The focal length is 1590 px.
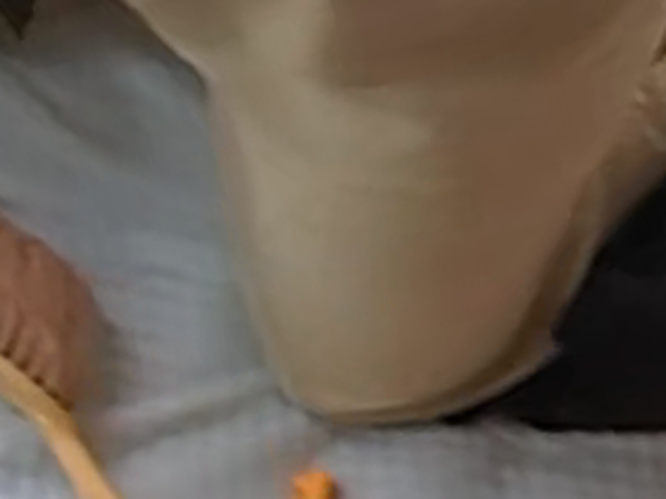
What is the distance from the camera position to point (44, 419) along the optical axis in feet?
2.507

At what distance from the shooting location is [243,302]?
33.01 inches

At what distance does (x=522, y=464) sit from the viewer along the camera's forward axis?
32.51 inches

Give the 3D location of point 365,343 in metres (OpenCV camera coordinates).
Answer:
(0.014, 0.042, 0.718)

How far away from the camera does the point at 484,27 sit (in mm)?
527

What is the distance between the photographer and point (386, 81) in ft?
1.846

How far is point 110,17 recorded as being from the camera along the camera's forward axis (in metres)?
0.868

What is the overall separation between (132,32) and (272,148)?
22.8 centimetres

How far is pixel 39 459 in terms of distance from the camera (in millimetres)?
786

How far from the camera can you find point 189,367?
82.6 cm

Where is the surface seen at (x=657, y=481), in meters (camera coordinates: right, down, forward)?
(0.164, 0.117, 0.815)

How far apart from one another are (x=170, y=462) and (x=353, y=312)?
0.154m

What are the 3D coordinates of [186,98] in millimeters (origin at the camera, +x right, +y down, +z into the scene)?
(-79, -82, 857)

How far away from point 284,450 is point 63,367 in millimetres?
125

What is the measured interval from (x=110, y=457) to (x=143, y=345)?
0.063m

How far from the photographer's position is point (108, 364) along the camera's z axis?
2.676 feet
